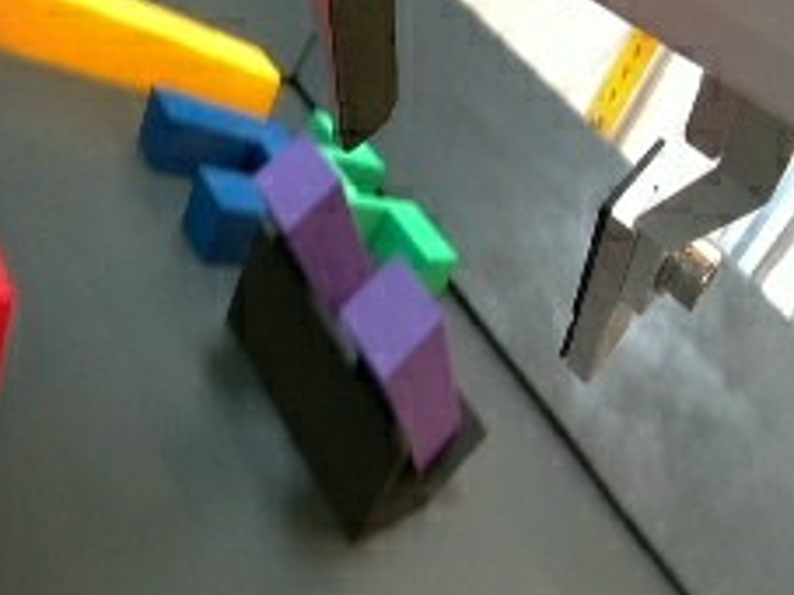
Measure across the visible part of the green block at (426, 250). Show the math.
Real size ~ 6.1 cm
Edge pixels: (382, 224), (451, 265)
Apparent size = sqrt((451 - 382)**2 + (265 - 224)**2) = 80 px
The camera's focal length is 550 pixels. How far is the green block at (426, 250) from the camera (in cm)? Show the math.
Depth = focal length * real size / apparent size = 550 * 6.1 / 80 = 41.9 cm
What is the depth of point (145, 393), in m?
0.233
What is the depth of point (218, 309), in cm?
29.5
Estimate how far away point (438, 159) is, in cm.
53.8
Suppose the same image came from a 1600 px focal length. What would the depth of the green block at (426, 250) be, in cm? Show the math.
Depth = focal length * real size / apparent size = 1600 * 6.1 / 80 = 122.0 cm
